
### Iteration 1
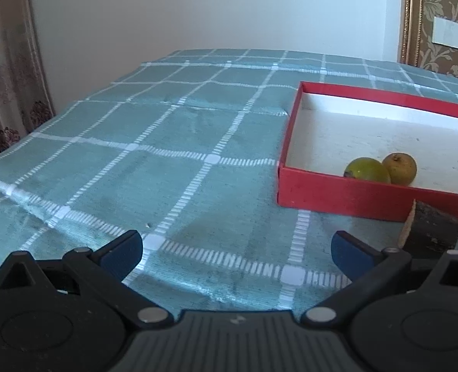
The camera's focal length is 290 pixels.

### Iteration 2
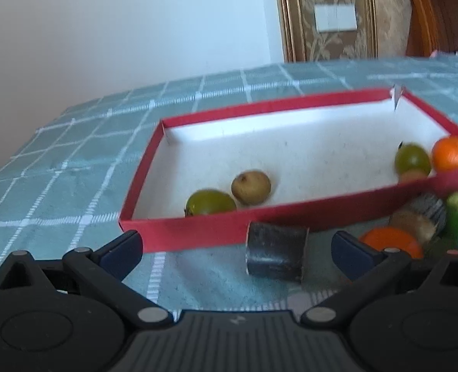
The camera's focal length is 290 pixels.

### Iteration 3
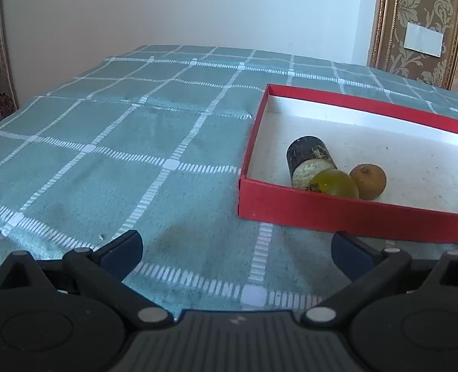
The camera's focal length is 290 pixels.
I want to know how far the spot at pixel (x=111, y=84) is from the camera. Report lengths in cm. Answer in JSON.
{"value_cm": 39.8}
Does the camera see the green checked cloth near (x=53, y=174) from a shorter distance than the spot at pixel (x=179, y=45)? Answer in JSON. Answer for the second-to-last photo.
{"value": true}
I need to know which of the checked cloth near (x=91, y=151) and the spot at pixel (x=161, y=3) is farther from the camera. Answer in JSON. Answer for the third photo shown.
{"value": "spot at pixel (x=161, y=3)"}
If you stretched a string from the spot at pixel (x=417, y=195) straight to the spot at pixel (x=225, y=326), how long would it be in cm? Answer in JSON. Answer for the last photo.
{"value_cm": 22.9}
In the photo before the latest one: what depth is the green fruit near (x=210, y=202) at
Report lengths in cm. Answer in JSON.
{"value_cm": 19.6}
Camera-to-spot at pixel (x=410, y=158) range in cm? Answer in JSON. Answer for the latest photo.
{"value_cm": 26.1}
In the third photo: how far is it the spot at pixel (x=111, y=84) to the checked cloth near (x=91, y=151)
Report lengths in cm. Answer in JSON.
{"value_cm": 19.5}
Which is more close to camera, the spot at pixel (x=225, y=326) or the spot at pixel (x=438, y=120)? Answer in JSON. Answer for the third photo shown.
{"value": "spot at pixel (x=225, y=326)"}
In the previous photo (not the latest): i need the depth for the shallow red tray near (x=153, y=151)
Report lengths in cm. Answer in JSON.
{"value_cm": 29.2}
